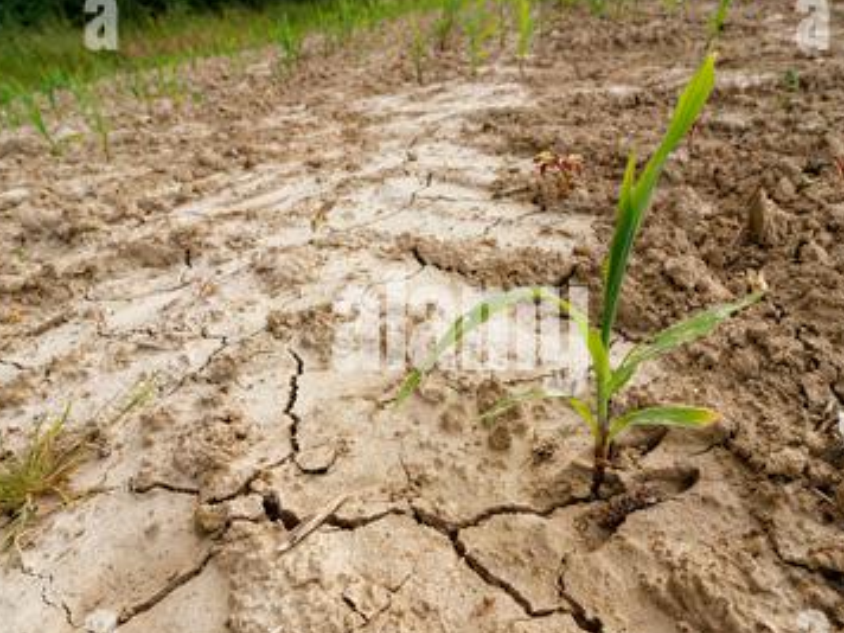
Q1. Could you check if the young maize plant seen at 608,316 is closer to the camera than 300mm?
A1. No

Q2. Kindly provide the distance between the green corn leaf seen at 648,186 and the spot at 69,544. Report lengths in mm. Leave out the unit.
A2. 378

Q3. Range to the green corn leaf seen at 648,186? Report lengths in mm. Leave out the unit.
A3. 355

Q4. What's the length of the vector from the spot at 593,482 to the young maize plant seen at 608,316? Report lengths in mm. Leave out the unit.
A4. 105

